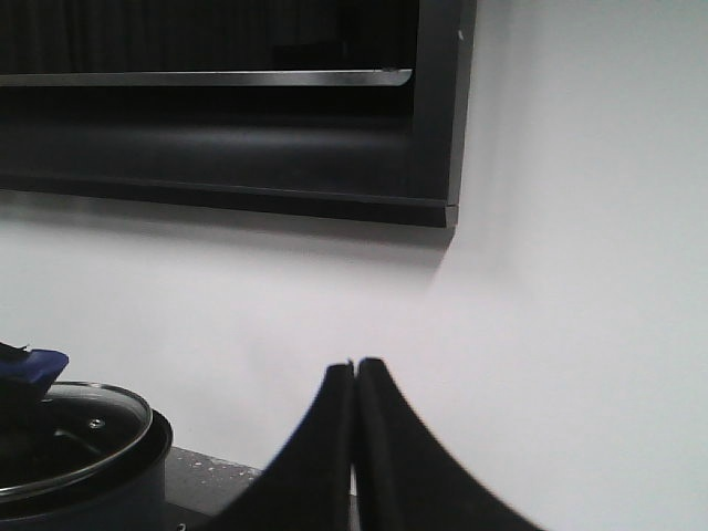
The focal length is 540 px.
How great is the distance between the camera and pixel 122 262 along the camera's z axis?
673mm

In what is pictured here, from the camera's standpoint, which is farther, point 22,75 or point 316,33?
point 22,75

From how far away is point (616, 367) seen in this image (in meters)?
0.484

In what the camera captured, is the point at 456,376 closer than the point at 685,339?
No

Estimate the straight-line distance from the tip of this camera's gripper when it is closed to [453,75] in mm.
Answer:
376

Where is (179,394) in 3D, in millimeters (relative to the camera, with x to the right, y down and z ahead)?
(-216, 170, 659)

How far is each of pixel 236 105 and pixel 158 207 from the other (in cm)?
17.5

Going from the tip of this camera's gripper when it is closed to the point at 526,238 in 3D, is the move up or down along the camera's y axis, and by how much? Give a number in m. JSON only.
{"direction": "up", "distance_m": 0.046}

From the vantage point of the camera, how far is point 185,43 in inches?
22.20

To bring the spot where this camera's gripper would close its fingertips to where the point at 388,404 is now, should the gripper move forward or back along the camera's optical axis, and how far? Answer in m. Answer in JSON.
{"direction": "back", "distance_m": 0.026}

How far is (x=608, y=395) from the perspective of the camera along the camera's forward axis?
0.488 m

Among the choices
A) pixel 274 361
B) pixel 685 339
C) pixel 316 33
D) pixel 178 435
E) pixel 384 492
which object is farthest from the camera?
pixel 178 435

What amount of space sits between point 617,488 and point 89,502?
434mm

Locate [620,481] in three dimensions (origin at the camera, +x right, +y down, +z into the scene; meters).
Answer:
(0.236, 0.205, 0.492)

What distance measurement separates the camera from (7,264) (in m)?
0.742

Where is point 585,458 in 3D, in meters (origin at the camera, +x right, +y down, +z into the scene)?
(0.208, 0.187, 0.501)

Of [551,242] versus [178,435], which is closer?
[551,242]

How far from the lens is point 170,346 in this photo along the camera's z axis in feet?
2.158

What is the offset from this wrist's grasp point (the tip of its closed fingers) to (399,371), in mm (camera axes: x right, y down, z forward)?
(42, 89, 440)

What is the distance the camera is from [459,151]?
0.487m

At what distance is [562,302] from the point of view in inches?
19.49

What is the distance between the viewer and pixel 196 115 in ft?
1.866

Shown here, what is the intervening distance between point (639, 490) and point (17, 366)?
0.516 m

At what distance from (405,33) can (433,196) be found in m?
0.149

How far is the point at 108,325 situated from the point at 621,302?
0.586 m

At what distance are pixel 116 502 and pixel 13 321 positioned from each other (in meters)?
0.526

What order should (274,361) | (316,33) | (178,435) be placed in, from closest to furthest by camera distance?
(316,33) → (274,361) → (178,435)
